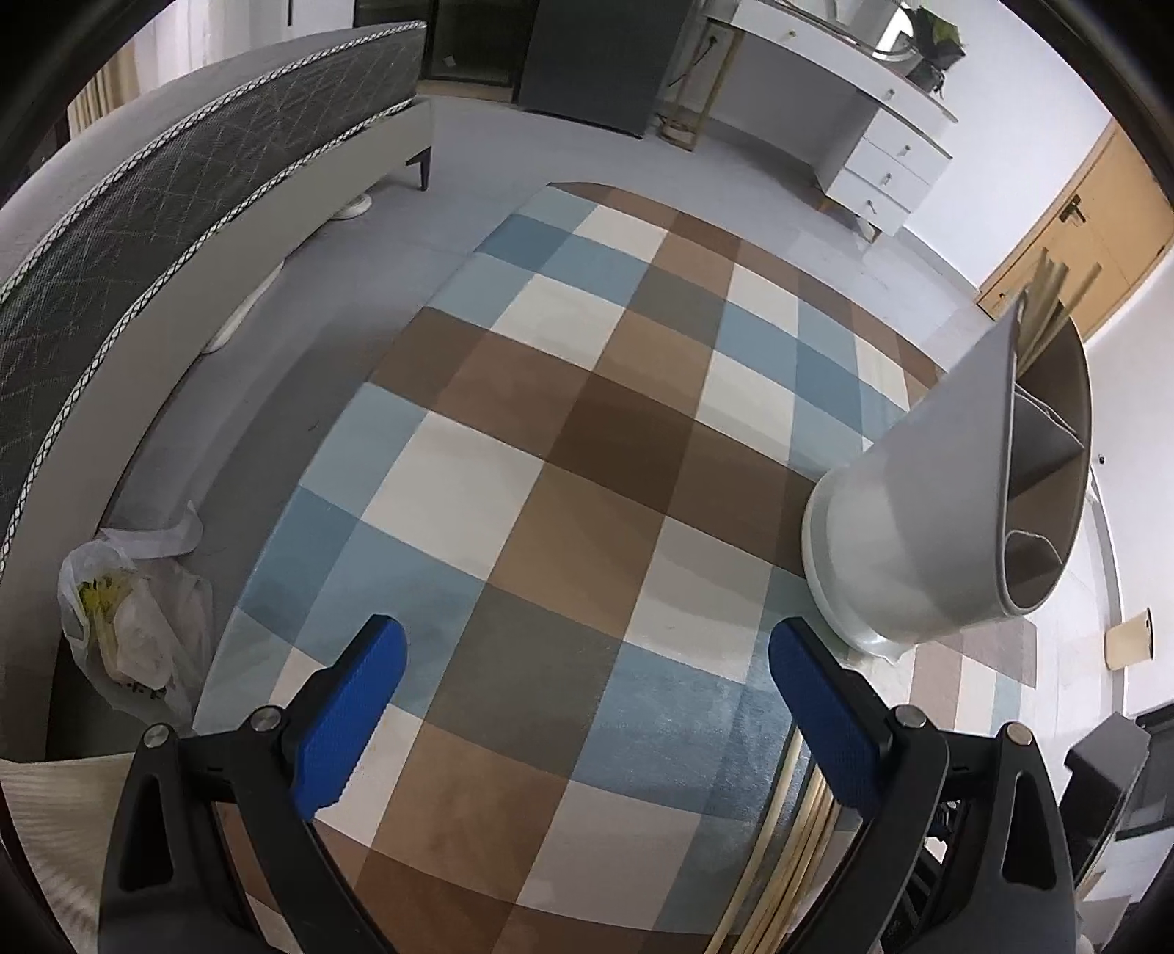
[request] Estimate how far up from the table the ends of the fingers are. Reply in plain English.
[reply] The tool tip's height over the table is 58mm.
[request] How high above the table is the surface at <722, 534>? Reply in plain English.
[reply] The surface at <722, 534> is 0mm above the table.
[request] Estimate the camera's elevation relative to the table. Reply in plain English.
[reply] The lens's height over the table is 188mm.
